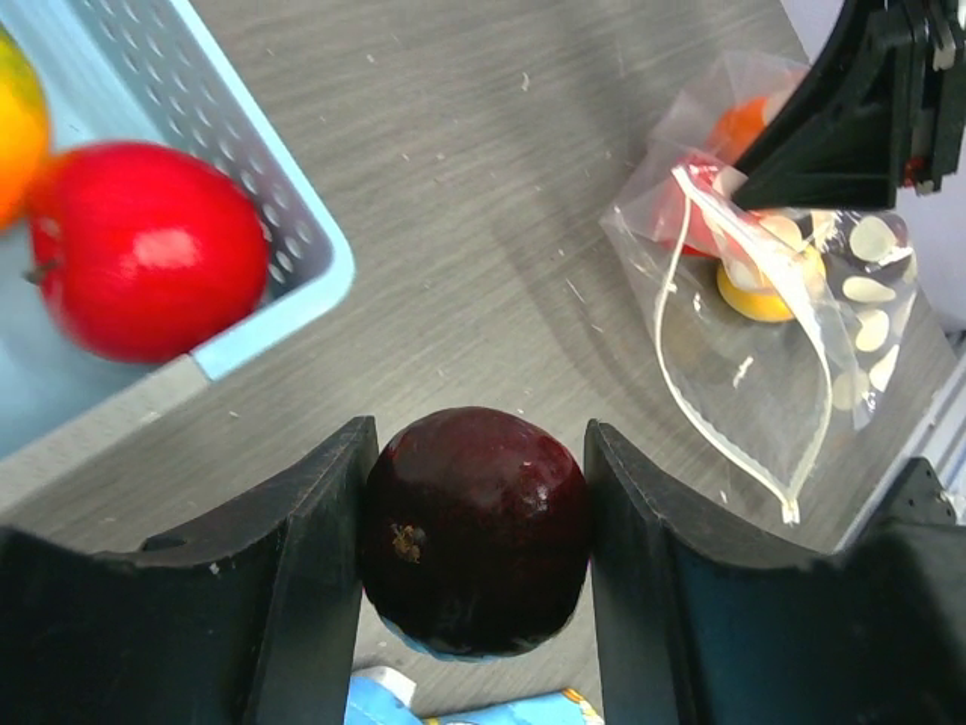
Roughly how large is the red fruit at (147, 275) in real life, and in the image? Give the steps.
Real size ~ 7.5 cm
Endpoints: (147, 144), (147, 363)
Apparent size = 363 - 144 = 219 px
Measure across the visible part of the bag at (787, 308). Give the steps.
Real size ~ 24.8 cm
Endpoints: (664, 116), (863, 426)
Apparent size = sqrt((863 - 664)**2 + (426 - 116)**2) = 368 px
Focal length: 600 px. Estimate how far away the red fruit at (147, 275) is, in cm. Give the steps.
Depth = focal length * real size / apparent size = 600 * 7.5 / 219 = 20.5 cm
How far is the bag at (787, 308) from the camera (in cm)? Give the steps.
Depth = focal length * real size / apparent size = 600 * 24.8 / 368 = 40.4 cm
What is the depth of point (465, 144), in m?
0.34
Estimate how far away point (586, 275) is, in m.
0.37
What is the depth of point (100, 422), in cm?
16.5
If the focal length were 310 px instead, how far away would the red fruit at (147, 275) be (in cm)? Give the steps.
Depth = focal length * real size / apparent size = 310 * 7.5 / 219 = 10.6 cm
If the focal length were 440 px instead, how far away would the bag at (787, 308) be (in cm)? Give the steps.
Depth = focal length * real size / apparent size = 440 * 24.8 / 368 = 29.7 cm
